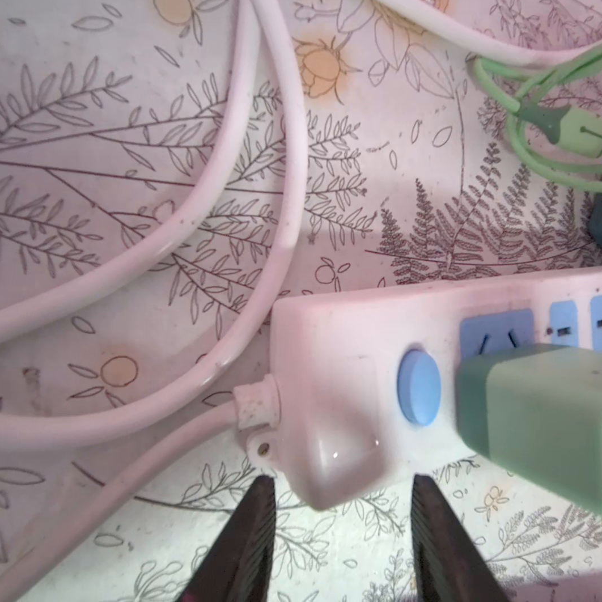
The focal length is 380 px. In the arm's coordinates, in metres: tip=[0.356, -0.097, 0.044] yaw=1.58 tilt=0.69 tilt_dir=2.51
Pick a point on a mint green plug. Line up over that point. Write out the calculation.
Mint green plug: pixel (578, 423)
Spot straight below the gripper: (348, 489)
Error right in the image ≈ 0.035 m
Error up in the image ≈ 0.021 m
Image right, in the arm's axes = (cos(yaw), sin(yaw)) = (cos(1.58), sin(1.58)) = (-0.009, 1.000)
Image up, in the arm's axes = (-sin(yaw), cos(yaw)) = (-1.000, -0.009)
Move = error right × image right + error up × image up = 0.035 × (-0.009, 1.000) + 0.021 × (-1.000, -0.009) = (-0.021, 0.035) m
Target = tip + move = (0.356, -0.097) + (-0.021, 0.035) = (0.335, -0.062) m
Distance to move = √((-0.021)² + 0.035²) = 0.041 m
Lined up to begin with (within 0.02 m)? 0.041 ≥ 0.02, so no
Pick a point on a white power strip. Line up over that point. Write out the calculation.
White power strip: pixel (348, 393)
Spot straight below the gripper: (348, 489)
Error right in the image ≈ -0.001 m
Error up in the image ≈ 0.023 m
Image right, in the arm's axes = (cos(yaw), sin(yaw)) = (cos(1.58), sin(1.58)) = (-0.009, 1.000)
Image up, in the arm's axes = (-sin(yaw), cos(yaw)) = (-1.000, -0.009)
Move = error right × image right + error up × image up = -0.001 × (-0.009, 1.000) + 0.023 × (-1.000, -0.009) = (-0.023, -0.001) m
Target = tip + move = (0.356, -0.097) + (-0.023, -0.001) = (0.333, -0.098) m
Distance to move = √((-0.023)² + (-0.001)²) = 0.023 m
Lined up to begin with (within 0.02 m)? 0.023 ≥ 0.02, so no
